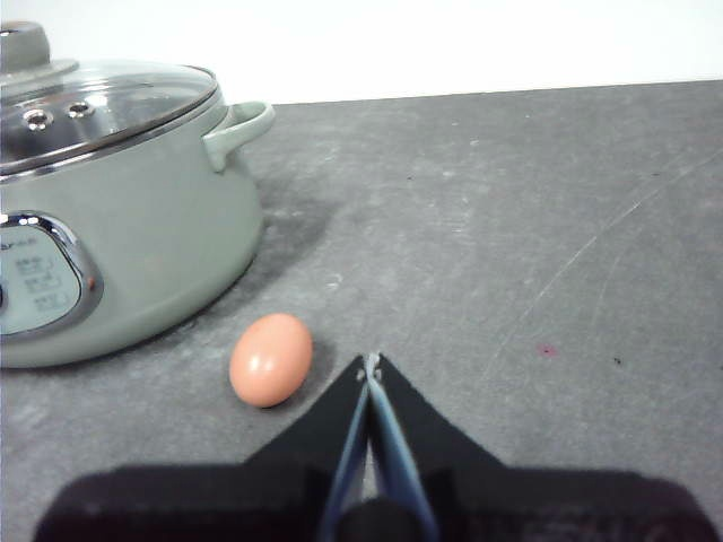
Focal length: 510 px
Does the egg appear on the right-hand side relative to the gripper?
nope
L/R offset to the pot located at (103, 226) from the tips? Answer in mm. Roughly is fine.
left 148 millimetres
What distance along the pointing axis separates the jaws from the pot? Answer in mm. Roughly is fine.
159 millimetres
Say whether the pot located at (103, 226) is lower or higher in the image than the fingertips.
higher
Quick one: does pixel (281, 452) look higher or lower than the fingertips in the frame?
lower
